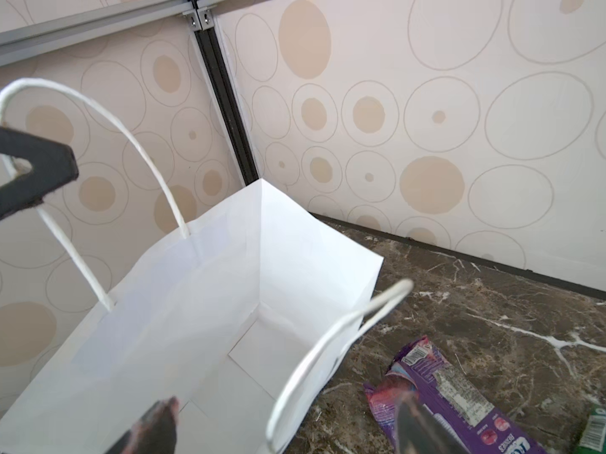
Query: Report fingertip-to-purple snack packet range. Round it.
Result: From the fingertips, the distance to the purple snack packet comes to 32 cm.
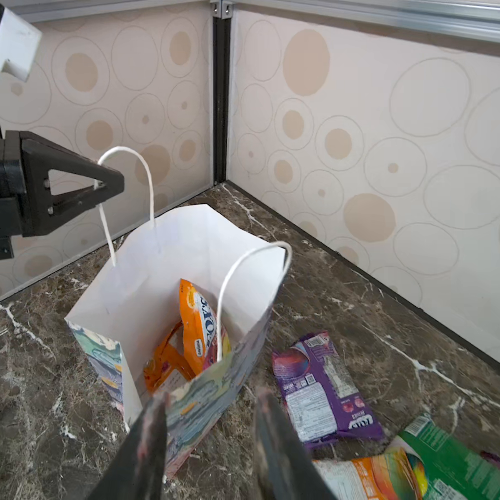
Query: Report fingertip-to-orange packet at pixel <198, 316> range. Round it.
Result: From the fingertips, the distance to the orange packet at pixel <198, 316> comes to 28 cm.
